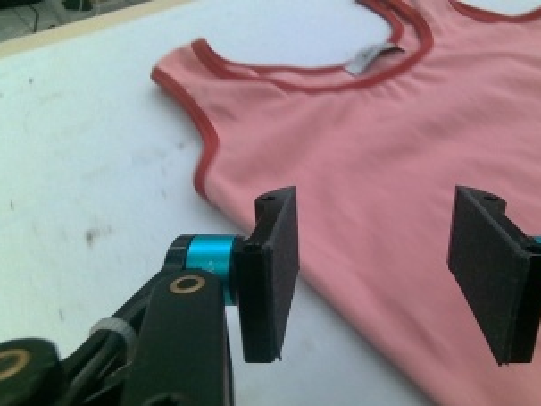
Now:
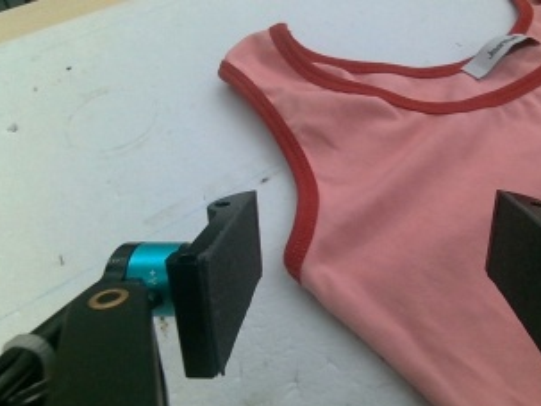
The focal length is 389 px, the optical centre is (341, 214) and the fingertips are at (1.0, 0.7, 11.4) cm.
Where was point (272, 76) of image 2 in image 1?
[192, 76]
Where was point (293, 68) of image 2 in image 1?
[210, 71]
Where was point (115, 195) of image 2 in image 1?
[60, 162]
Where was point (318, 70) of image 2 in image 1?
[230, 71]
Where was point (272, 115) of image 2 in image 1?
[187, 100]
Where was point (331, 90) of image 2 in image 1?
[234, 81]
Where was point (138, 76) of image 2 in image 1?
[87, 83]
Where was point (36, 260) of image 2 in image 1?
out of view
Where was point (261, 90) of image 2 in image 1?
[181, 85]
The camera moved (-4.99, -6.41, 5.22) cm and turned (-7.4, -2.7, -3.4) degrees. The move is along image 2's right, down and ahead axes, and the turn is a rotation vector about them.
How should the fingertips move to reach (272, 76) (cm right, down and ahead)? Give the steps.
Same point in image 1: (192, 76)
Lens distortion: small
Corrected for the turn = (192, 76) rotated by (7.4, 2.7, 3.4) degrees = (215, 11)
Parallax in y = 11 − 76 = -65 px
Pixels from centre = 11 − 214 = -203 px
Depth = (focal length × move down − pixels from centre × move ahead) ÷ parallax = (389 × (-6.41) − (-203) × 5.22) ÷ (-65) = (-2493.49 − (-1059.66)) ÷ (-65) = -1433.83 ÷ (-65) = 22.1 cm
Right of the camera = (x − centre x) × depth ÷ focal length = (272 − 341) × 22.1 ÷ 389 = -3.9 cm
Down from the camera = (y − centre y) × depth ÷ focal length = (76 − 214) × 22.1 ÷ 389 = -7.8 cm
Offset = (right, down, depth) − fingertips = (-3.9, -7.8, 22.1) − (1.0, 0.7, 11.4) = (-4.9, -8.5, 10.7) cm
Between the fingers? no
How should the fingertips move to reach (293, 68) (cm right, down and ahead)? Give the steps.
Same point in image 1: (210, 71)
Lens distortion: small
Corrected for the turn = (210, 71) rotated by (7.4, 2.7, 3.4) degrees = (234, 6)
Parallax in y = 6 − 68 = -62 px
Pixels from centre = 6 − 214 = -208 px
Depth = (focal length × move down − pixels from centre × move ahead) ÷ parallax = (389 × (-6.41) − (-208) × 5.22) ÷ (-62) = (-2493.49 − (-1085.76)) ÷ (-62) = -1407.73 ÷ (-62) = 22.7 cm
Right of the camera = (x − centre x) × depth ÷ focal length = (293 − 341) × 22.7 ÷ 389 = -2.8 cm
Down from the camera = (y − centre y) × depth ÷ focal length = (68 − 214) × 22.7 ÷ 389 = -8.5 cm
Offset = (right, down, depth) − fingertips = (-2.8, -8.5, 22.7) − (1.0, 0.7, 11.4) = (-3.8, -9.2, 11.3) cm
Between the fingers? no
